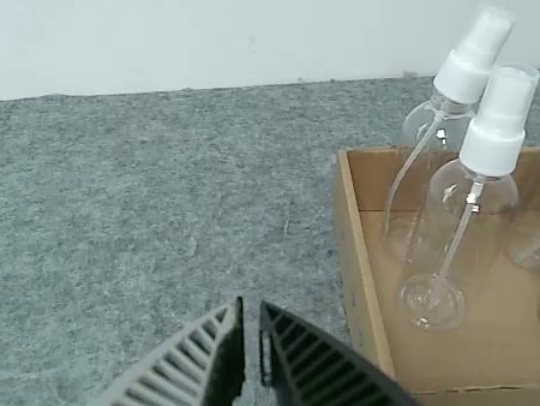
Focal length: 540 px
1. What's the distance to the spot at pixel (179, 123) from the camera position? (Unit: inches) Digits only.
18.6
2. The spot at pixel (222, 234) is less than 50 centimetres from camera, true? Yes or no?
yes
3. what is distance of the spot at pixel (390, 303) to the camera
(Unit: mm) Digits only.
342
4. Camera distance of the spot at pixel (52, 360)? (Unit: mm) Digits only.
311
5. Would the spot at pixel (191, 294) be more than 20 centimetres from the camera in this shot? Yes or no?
yes
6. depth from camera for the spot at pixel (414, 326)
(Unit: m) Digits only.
0.326
